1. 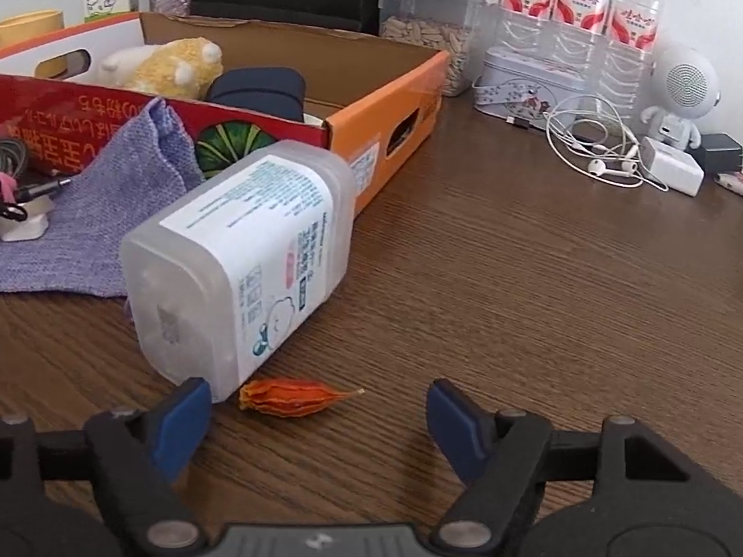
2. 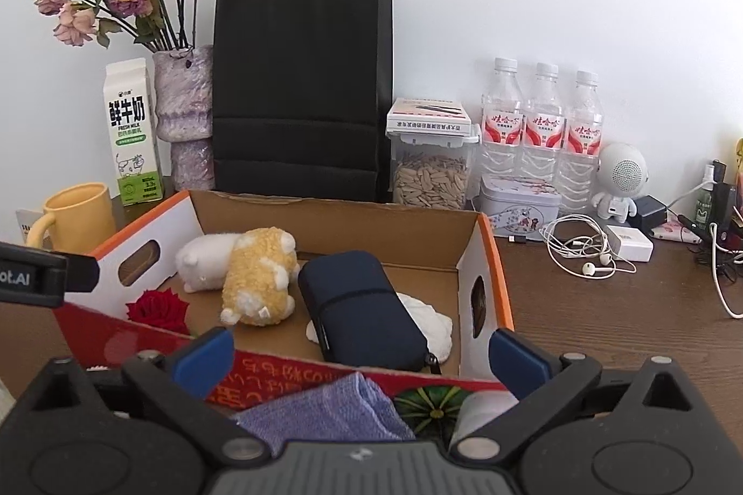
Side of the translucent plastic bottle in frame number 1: left.
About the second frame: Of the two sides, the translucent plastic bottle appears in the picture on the right.
